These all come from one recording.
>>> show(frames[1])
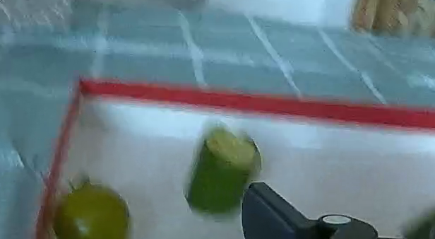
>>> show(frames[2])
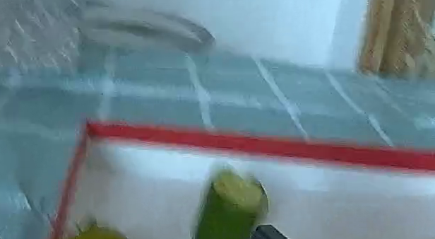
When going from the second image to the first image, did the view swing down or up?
Down.

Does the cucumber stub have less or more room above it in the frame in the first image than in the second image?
Less.

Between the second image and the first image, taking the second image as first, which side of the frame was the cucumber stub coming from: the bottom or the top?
The bottom.

